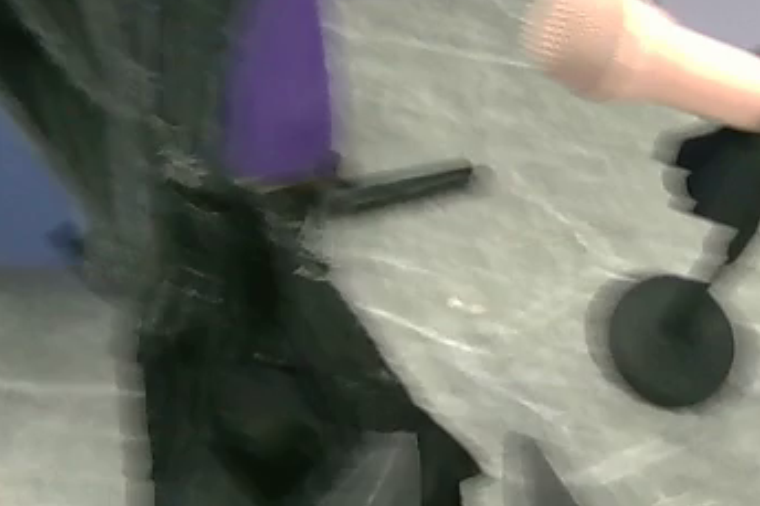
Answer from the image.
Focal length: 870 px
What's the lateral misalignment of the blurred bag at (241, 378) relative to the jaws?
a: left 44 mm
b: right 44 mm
a: left 44 mm

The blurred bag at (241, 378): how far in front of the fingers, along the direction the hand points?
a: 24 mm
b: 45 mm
a: 24 mm

